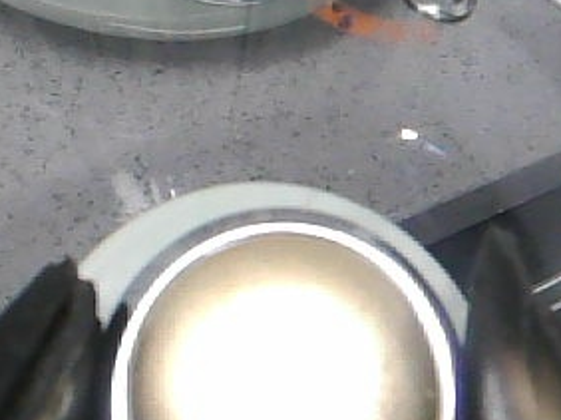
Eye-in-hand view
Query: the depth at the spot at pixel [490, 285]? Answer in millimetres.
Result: The spot at pixel [490, 285] sits 111 millimetres from the camera.
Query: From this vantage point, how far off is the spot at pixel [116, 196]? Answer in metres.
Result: The spot at pixel [116, 196] is at a depth of 0.355 metres.
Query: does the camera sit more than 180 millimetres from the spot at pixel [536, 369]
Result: no
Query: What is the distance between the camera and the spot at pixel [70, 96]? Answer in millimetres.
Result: From the lens, the spot at pixel [70, 96] is about 375 millimetres away.
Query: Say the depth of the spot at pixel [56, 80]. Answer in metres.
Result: From the viewpoint of this photo, the spot at pixel [56, 80] is 0.379 metres away.
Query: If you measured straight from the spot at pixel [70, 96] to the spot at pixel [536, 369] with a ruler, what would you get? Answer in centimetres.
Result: The straight-line distance between the spot at pixel [70, 96] and the spot at pixel [536, 369] is 30.2 centimetres.
